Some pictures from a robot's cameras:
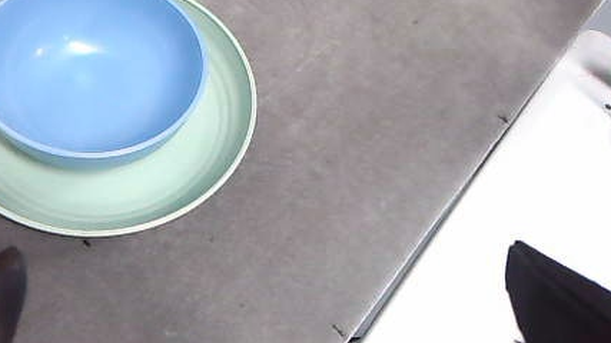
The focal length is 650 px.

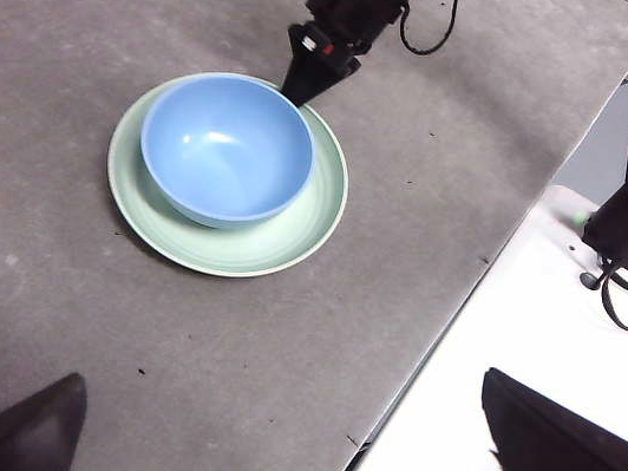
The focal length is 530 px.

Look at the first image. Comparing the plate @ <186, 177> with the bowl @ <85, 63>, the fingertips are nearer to the plate.
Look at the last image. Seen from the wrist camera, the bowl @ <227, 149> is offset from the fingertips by 57 millimeters left.
